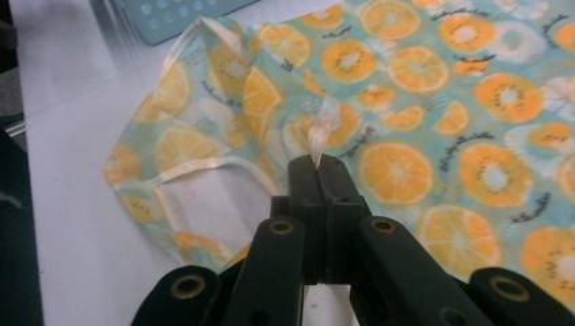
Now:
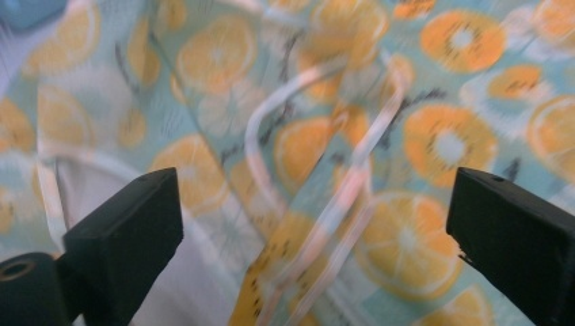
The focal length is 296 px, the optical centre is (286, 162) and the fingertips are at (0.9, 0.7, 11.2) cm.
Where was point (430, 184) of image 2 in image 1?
[479, 202]
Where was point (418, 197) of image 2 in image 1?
[468, 211]
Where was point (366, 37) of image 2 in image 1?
[431, 84]
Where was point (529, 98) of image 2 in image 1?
[560, 148]
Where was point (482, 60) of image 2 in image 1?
[523, 114]
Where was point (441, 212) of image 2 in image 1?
[486, 224]
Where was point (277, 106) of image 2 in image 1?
[359, 128]
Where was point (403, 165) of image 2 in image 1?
[457, 185]
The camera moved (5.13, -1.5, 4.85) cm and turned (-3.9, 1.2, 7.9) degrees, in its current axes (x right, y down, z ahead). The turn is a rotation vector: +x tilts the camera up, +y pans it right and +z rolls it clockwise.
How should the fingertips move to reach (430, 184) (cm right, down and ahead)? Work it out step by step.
In image 1: (479, 202)
Lens distortion: small
With the camera's turn undone = (479, 202) rotated by (3.9, -1.2, -7.9) degrees = (472, 155)
Disparity in x = 472 - 430 = 42 px
Pixels from centre = 472 - 286 = 186 px
Depth = (focal length · move right - pixels from centre · move ahead) / disparity = (296 · 5.13 - 186 · 4.85) / 42 = (1518.48 - 902.1) / 42 = 616.38 / 42 = 14.7 cm
Right of the camera = (x - centre x) · depth / focal length = (430 - 286) · 14.7 / 296 = 7.2 cm
Down from the camera = (y - centre y) · depth / focal length = (184 - 162) · 14.7 / 296 = 1.1 cm
Offset = (right, down, depth) - fingertips = (7.2, 1.1, 14.7) - (0.9, 0.7, 11.2) = (6.3, 0.4, 3.5) cm
Between the fingers? no
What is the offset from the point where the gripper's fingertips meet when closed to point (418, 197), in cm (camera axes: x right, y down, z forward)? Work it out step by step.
In image 1: (468, 211)
Lens distortion: small
With the camera's turn undone = (468, 211) rotated by (3.9, -1.2, -7.9) degrees = (462, 166)
Disparity in x = 462 - 418 = 44 px
Pixels from centre = 462 - 286 = 176 px
Depth = (focal length · move right - pixels from centre · move ahead) / disparity = (296 · 5.13 - 176 · 4.85) / 44 = (1518.48 - 853.6) / 44 = 664.88 / 44 = 15.1 cm
Right of the camera = (x - centre x) · depth / focal length = (418 - 286) · 15.1 / 296 = 6.7 cm
Down from the camera = (y - centre y) · depth / focal length = (197 - 162) · 15.1 / 296 = 1.8 cm
Offset = (right, down, depth) - fingertips = (6.7, 1.8, 15.1) - (0.9, 0.7, 11.2) = (5.8, 1.1, 3.9) cm
Between the fingers? no
